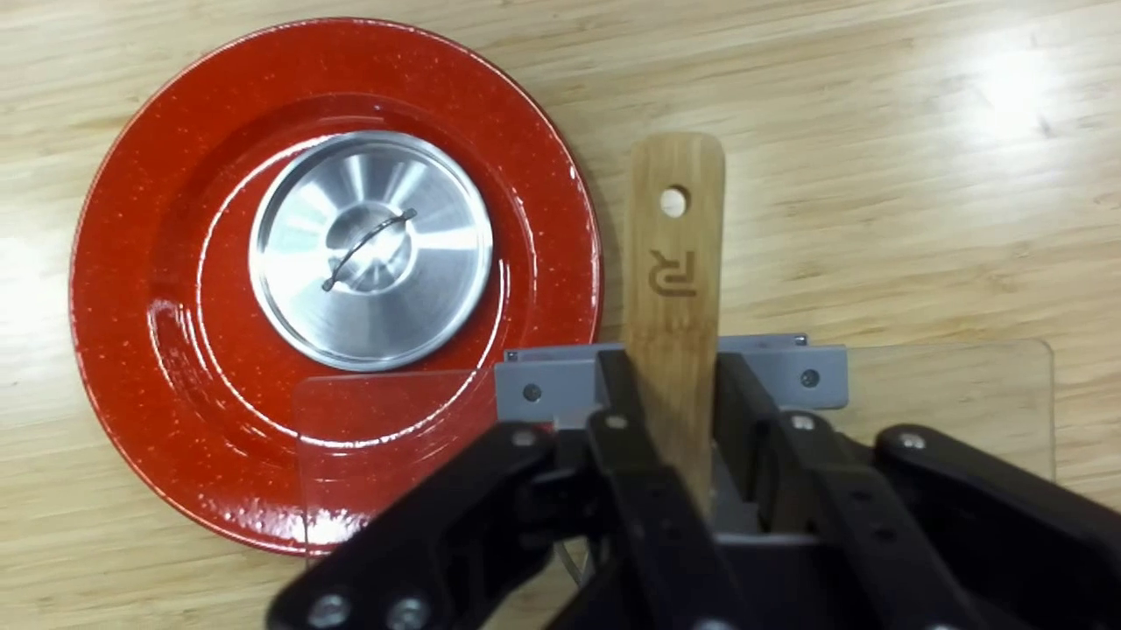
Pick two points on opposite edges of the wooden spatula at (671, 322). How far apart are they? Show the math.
Actual size ≈ 2.3 cm
Opposite edges: (623, 320), (717, 324)
Apparent size = √((717 - 623)² + (324 - 320)²) = 94 px
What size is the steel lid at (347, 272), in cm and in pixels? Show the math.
Actual size ≈ 12.0 cm
Opposite edges: (283, 337), (456, 164)
Apparent size = √((456 - 283)² + (337 - 164)²) = 245 px
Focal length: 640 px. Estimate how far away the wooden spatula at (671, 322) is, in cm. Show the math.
Distance from the camera = focal length · actual size / apparent size = 640 · 2.3 / 94 = 15.7 cm
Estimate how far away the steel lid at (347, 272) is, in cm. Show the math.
Distance from the camera = focal length · actual size / apparent size = 640 · 12.0 / 245 = 31.3 cm
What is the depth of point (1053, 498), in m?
0.103
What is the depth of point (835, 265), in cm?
31.3
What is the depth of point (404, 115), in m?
0.321
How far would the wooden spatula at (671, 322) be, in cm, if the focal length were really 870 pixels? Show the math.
Distance from the camera = focal length · actual size / apparent size = 870 · 2.3 / 94 = 21.3 cm
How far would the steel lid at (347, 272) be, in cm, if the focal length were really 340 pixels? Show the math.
Distance from the camera = focal length · actual size / apparent size = 340 · 12.0 / 245 = 16.7 cm
